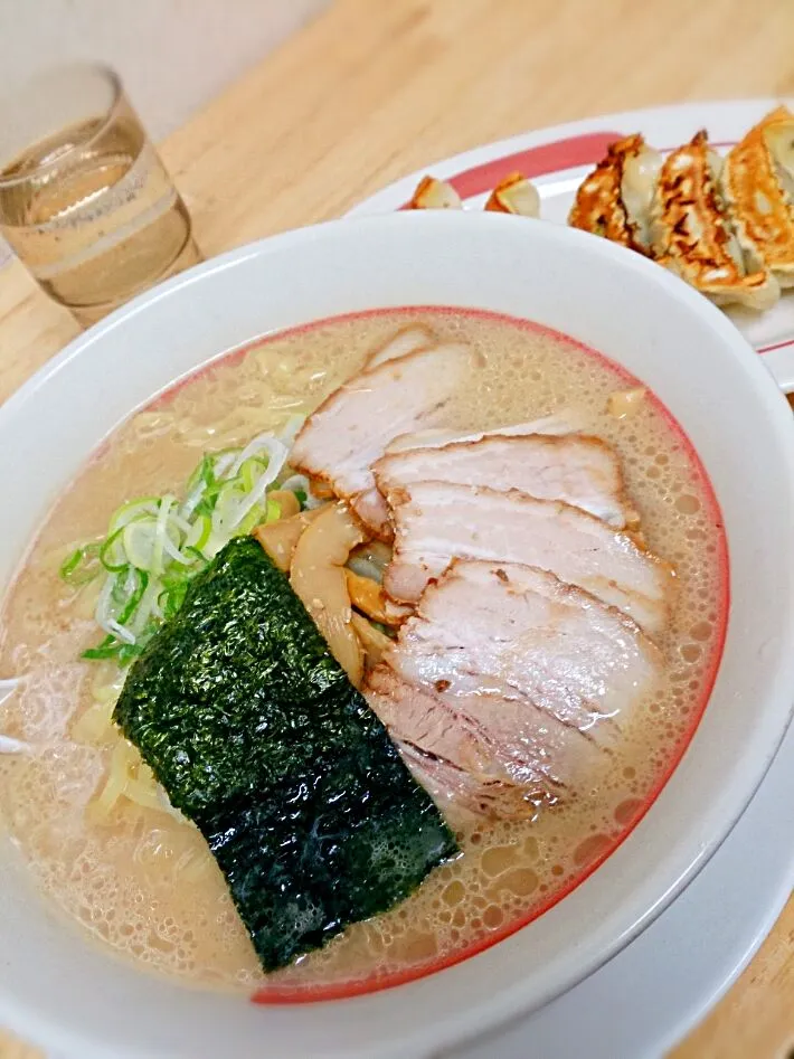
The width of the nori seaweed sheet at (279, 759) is 6 centimetres.
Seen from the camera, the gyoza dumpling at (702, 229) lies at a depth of 43 centimetres.
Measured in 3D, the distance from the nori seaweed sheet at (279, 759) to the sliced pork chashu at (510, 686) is 6 centimetres.
